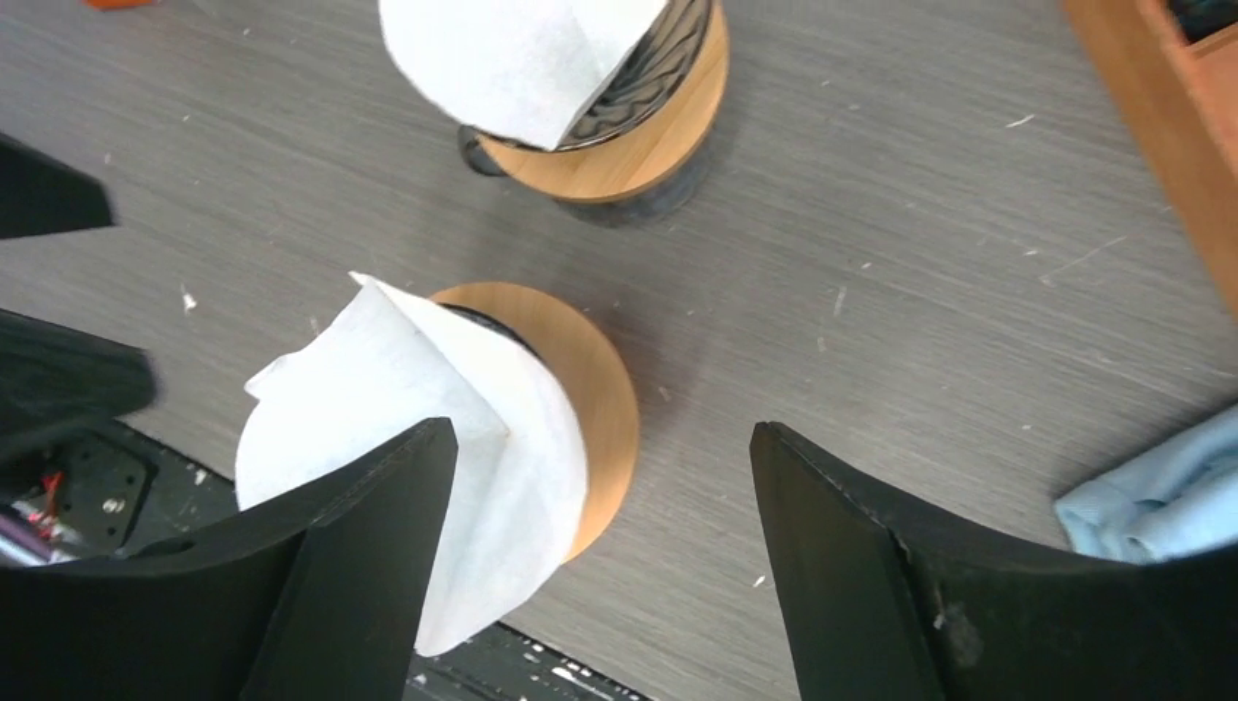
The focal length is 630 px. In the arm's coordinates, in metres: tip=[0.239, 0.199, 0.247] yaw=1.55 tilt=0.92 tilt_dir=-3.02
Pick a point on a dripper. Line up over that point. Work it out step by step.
Dripper: pixel (599, 409)
Where the gripper would land: (675, 399)
Offset right in the image ≈ -0.019 m
Offset up in the image ≈ 0.002 m
Image right, in the arm's axes = (cos(yaw), sin(yaw)) = (cos(1.55), sin(1.55)) = (0.021, 1.000)
Image up, in the arm's axes = (-sin(yaw), cos(yaw)) = (-1.000, 0.021)
Move = offset right × image right + offset up × image up = -0.019 × (0.021, 1.000) + 0.002 × (-1.000, 0.021) = (-0.002, -0.019) m
New position = tip + move = (0.239, 0.199) + (-0.002, -0.019) = (0.237, 0.180) m
Distance to move = √((-0.002)² + (-0.019)²) = 0.019 m
Lined up before the move (within 0.02 m)? 0.019 < 0.02, so yes
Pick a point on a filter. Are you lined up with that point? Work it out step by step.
Filter: pixel (438, 365)
Where the gripper would land: (675, 399)
Offset right in the image ≈ -0.046 m
Offset up in the image ≈ 0.017 m
Image right, in the arm's axes = (cos(yaw), sin(yaw)) = (cos(1.55), sin(1.55)) = (0.021, 1.000)
Image up, in the arm's axes = (-sin(yaw), cos(yaw)) = (-1.000, 0.021)
Move = offset right × image right + offset up × image up = -0.046 × (0.021, 1.000) + 0.017 × (-1.000, 0.021) = (-0.018, -0.046) m
New position = tip + move = (0.239, 0.199) + (-0.018, -0.046) = (0.221, 0.153) m
Distance to move = √((-0.018)² + (-0.046)²) = 0.049 m
Lined up (within 0.02 m)? 0.049 ≥ 0.02, so no
